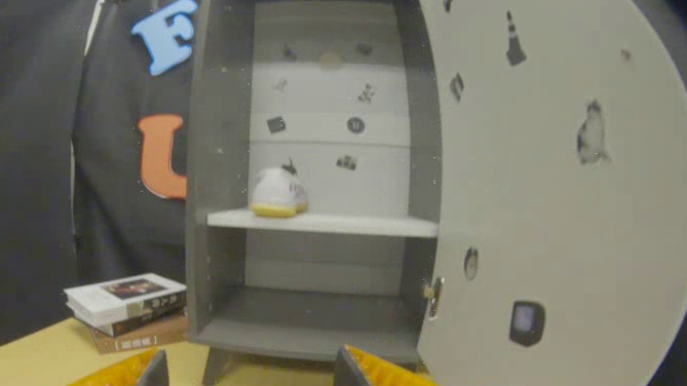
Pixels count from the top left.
Measured from the camera, point [78, 211] sits behind point [212, 236] by 35.2 centimeters.
Measured from the camera, point [300, 84] sits behind point [410, 2] by 14.1 centimeters.
Measured from the camera, point [86, 16] sits behind the yellow sole at [275, 211] by 36.5 centimeters.
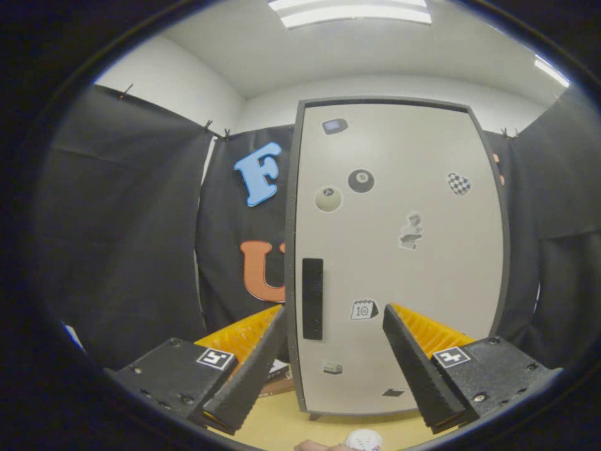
Measured from the camera, point [227, 161] sits behind the cabinet at [398, 250] by 75.1 centimeters.
Measured from the camera, point [265, 262] sits behind point [322, 299] by 53.1 centimeters.
